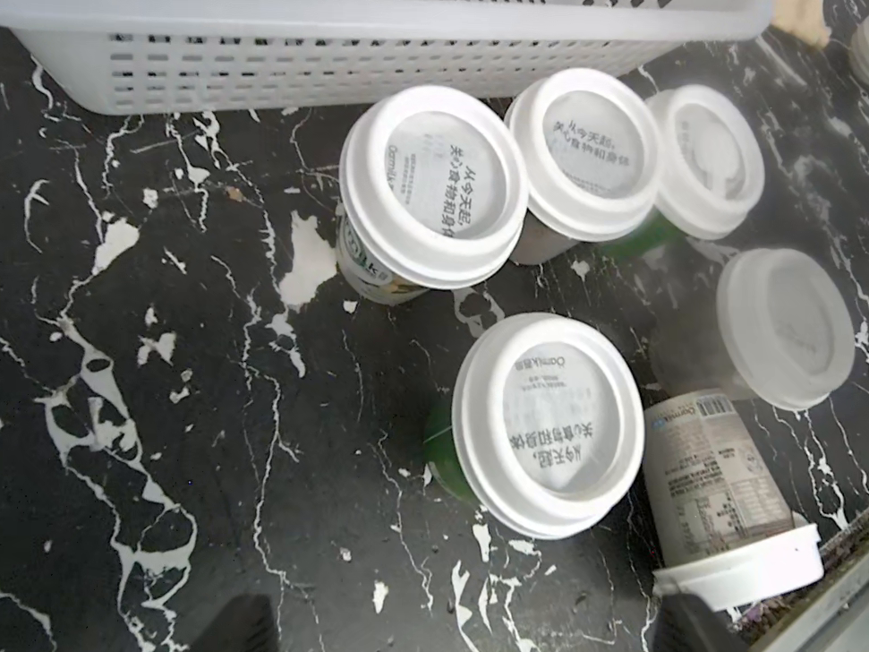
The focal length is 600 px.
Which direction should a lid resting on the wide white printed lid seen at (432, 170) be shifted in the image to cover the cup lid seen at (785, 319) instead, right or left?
right

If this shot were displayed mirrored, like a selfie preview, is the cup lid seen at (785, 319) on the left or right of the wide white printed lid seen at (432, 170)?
left

